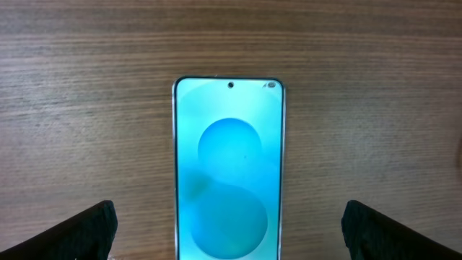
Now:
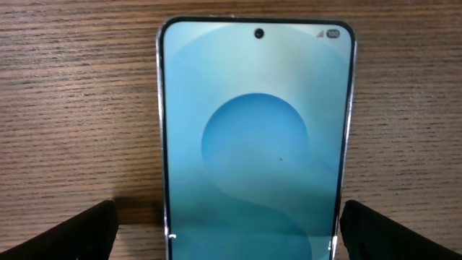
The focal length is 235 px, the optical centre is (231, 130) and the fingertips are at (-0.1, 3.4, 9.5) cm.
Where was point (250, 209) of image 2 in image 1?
[228, 188]
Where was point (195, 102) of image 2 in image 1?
[194, 124]
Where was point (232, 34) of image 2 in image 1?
[215, 85]
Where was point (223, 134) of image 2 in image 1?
[211, 142]
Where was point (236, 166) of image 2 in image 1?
[219, 161]
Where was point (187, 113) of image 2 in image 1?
[190, 130]
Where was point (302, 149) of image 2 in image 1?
[258, 151]
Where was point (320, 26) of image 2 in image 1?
[264, 80]
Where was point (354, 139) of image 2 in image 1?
[289, 144]
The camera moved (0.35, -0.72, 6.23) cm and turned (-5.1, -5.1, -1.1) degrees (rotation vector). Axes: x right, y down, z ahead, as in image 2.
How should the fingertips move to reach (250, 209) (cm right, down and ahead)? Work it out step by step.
Same point in image 1: (228, 188)
Lens distortion: small
Without the rotation = (228, 188) rotated by (5.1, 5.1, 1.1) degrees = (248, 166)
Parallax in y = 166 - 209 = -43 px
Pixels from centre = 166 - 130 = 36 px
Depth = (focal length * move down - pixels from centre * move ahead) / parallax = (235 * (-0.72) - 36 * 6.23) / (-43) = (-169.2 - 224.28) / (-43) = -393.48 / (-43) = 9.2 cm
Right of the camera = (x - centre x) * depth / focal length = (250 - 231) * 9.2 / 235 = 0.7 cm
Down from the camera = (y - centre y) * depth / focal length = (209 - 130) * 9.2 / 235 = 3.1 cm
From the fingertips = (right, down, depth) - fingertips = (0.7, 3.1, 9.2) - (-0.1, 3.4, 9.5) = (0.8, -0.3, -0.3) cm
Would the fingertips close on that exact spot? yes
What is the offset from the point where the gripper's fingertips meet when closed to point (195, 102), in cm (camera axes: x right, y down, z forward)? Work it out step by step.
Same point in image 1: (194, 124)
Lens distortion: small
Without the rotation = (194, 124) rotated by (5.1, 5.1, 1.1) degrees = (215, 103)
Parallax in x = 215 - 195 = 20 px
Pixels from centre = 215 - 231 = -16 px
Depth = (focal length * move right - pixels from centre * move ahead) / parallax = (235 * 0.35 - (-16) * 6.23) / 20 = (82.25 - (-99.68)) / 20 = 181.93 / 20 = 9.1 cm
Right of the camera = (x - centre x) * depth / focal length = (195 - 231) * 9.1 / 235 = -1.4 cm
Down from the camera = (y - centre y) * depth / focal length = (102 - 130) * 9.1 / 235 = -1.1 cm
From the fingertips = (right, down, depth) - fingertips = (-1.4, -1.1, 9.1) - (-0.1, 3.4, 9.5) = (-1.3, -4.5, -0.4) cm
Would the fingertips close on that exact spot? no
